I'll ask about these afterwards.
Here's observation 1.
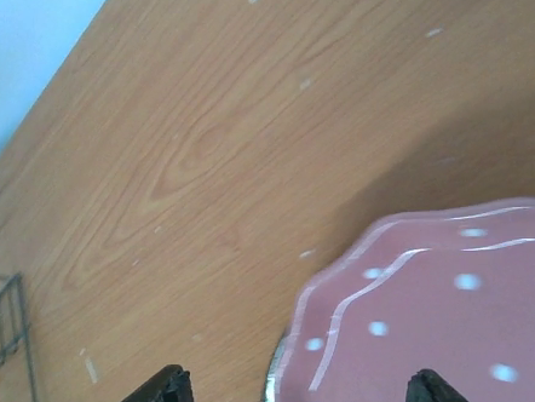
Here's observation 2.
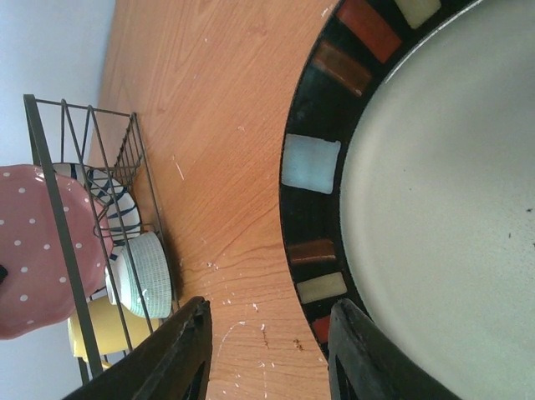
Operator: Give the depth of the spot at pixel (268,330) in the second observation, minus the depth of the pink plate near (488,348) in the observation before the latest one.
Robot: 3.7in.
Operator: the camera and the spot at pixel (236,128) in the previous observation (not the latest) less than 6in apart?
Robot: No.
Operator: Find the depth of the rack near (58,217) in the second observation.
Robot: 13.5in.
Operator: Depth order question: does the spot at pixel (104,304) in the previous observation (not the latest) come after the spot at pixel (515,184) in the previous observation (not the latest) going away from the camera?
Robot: Yes.
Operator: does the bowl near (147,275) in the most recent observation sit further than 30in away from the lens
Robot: No.
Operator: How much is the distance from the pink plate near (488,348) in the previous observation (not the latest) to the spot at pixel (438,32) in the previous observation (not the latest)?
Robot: 5.9in.
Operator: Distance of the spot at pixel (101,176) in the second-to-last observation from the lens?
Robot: 16.0in.
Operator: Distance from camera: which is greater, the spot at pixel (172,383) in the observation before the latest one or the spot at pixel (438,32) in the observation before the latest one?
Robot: The spot at pixel (438,32) in the observation before the latest one.
